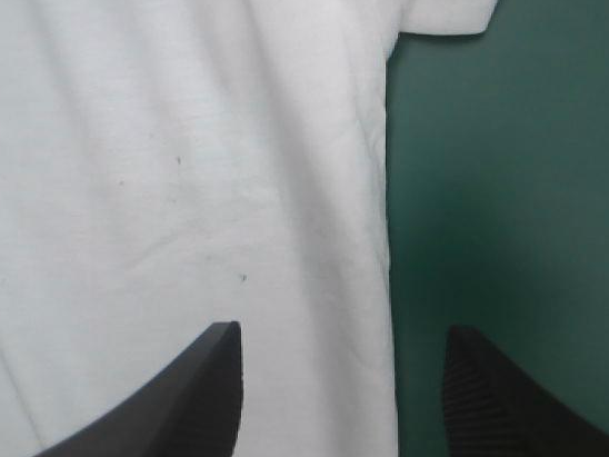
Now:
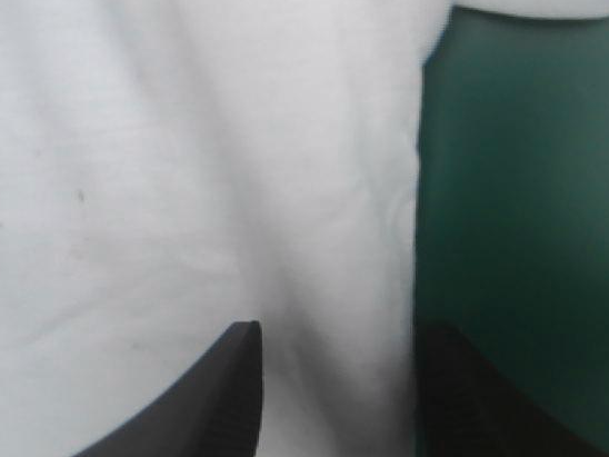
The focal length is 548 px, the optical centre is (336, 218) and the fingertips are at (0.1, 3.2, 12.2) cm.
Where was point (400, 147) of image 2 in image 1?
[376, 103]
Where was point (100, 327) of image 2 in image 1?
[184, 247]
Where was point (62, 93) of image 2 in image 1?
[171, 96]
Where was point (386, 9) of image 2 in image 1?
[367, 27]
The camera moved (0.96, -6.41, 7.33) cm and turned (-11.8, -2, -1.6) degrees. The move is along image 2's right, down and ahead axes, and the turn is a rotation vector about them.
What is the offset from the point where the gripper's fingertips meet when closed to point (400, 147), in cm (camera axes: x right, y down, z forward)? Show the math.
In image 1: (376, 103)
Lens distortion: small
Without the rotation = (376, 103) rotated by (11.8, 2, 1.6) degrees = (404, -21)
Shift in y = -21 − 147 = -168 px
Pixels from centre = -21 − 218 = -239 px
Depth = (focal length × move down − pixels from centre × move ahead) / shift = (548 × (-6.41) − (-239) × 7.33) / (-168) = (-3512.68 − (-1751.87)) / (-168) = -1760.81 / (-168) = 10.5 cm
Right of the camera = (x − centre x) × depth / focal length = (400 − 336) × 10.5 / 548 = 1.2 cm
Down from the camera = (y − centre y) × depth / focal length = (147 − 218) × 10.5 / 548 = -1.4 cm
Offset = (right, down, depth) − fingertips = (1.2, -1.4, 10.5) − (0.1, 3.2, 12.2) = (1.1, -4.6, -1.7) cm
Between the fingers? no
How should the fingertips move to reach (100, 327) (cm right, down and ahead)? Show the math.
In image 1: (184, 247)
Lens distortion: small
Without the rotation = (184, 247) rotated by (11.8, 2, 1.6) degrees = (204, 130)
Shift in y = 130 − 327 = -197 px
Pixels from centre = 130 − 218 = -88 px
Depth = (focal length × move down − pixels from centre × move ahead) / shift = (548 × (-6.41) − (-88) × 7.33) / (-197) = (-3512.68 − (-645.04)) / (-197) = -2867.64 / (-197) = 14.6 cm
Right of the camera = (x − centre x) × depth / focal length = (100 − 336) × 14.6 / 548 = -6.3 cm
Down from the camera = (y − centre y) × depth / focal length = (327 − 218) × 14.6 / 548 = 2.9 cm
Offset = (right, down, depth) − fingertips = (-6.3, 2.9, 14.6) − (0.1, 3.2, 12.2) = (-6.4, -0.3, 2.4) cm
Between the fingers? no
